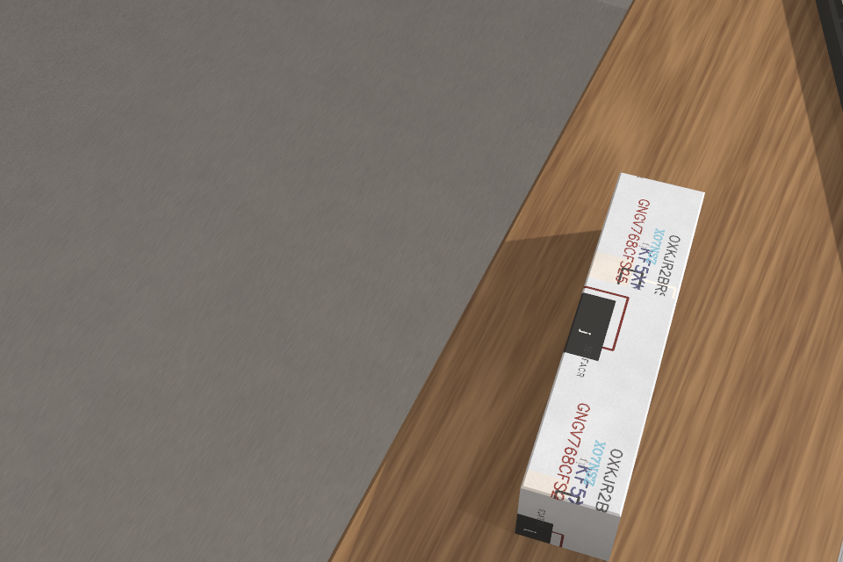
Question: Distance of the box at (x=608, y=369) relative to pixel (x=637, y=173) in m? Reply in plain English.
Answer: Roughly 0.156 metres.

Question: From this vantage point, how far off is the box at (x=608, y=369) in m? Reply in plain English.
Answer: About 0.529 metres.

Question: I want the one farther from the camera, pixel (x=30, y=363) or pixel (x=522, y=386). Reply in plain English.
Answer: Pixel (x=30, y=363) is the farther one.

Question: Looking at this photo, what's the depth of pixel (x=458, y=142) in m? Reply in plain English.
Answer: Looks like 1.918 metres.

